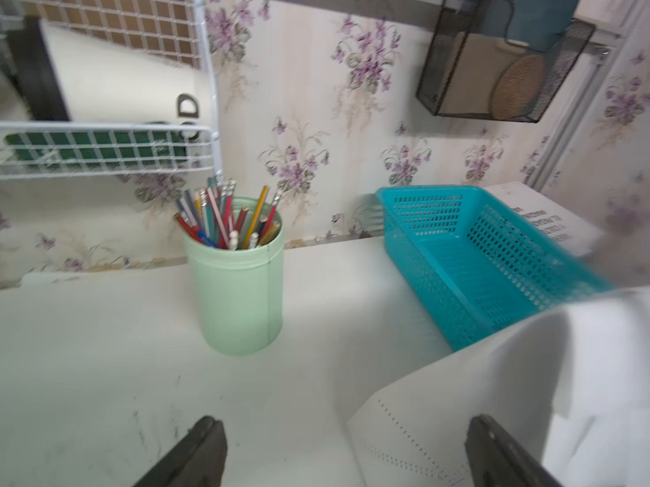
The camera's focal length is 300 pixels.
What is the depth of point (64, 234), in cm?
42.5
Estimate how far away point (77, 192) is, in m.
0.41
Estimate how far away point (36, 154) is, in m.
0.22
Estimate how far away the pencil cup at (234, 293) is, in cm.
32.5
